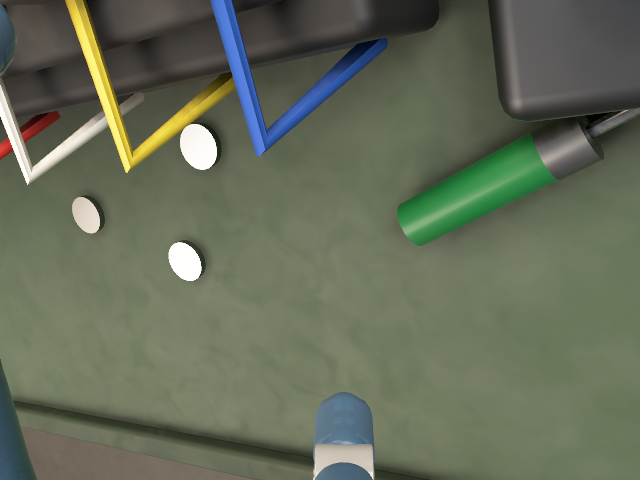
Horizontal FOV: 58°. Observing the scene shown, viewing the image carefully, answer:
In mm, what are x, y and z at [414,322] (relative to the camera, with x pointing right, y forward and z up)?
(57, 351, -50)

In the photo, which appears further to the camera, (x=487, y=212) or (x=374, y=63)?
(x=374, y=63)

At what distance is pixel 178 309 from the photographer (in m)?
0.449

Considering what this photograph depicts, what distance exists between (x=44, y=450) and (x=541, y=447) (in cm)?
242.0

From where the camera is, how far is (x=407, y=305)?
0.349m

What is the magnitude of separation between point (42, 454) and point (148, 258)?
2.280m

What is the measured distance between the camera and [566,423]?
327mm

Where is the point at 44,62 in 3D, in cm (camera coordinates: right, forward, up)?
(-13.3, 28.0, 8.6)

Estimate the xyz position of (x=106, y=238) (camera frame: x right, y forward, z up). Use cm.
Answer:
(-16.9, 46.0, 0.1)

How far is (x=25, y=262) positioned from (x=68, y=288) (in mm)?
54

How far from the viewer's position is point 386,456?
400 millimetres

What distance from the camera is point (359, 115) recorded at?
1.055 ft

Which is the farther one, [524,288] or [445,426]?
[445,426]

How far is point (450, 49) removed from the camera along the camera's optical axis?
0.286 meters

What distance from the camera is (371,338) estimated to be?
0.371 m

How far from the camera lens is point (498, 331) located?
12.87 inches

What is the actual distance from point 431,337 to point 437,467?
0.319 ft

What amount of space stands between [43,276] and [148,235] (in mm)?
149

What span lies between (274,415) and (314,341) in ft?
0.274

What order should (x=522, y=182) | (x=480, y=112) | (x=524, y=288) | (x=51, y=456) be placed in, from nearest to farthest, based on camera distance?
(x=522, y=182), (x=480, y=112), (x=524, y=288), (x=51, y=456)

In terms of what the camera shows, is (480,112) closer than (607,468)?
Yes

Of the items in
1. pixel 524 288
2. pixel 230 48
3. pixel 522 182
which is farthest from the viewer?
pixel 524 288

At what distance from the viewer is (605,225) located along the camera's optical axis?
0.281m
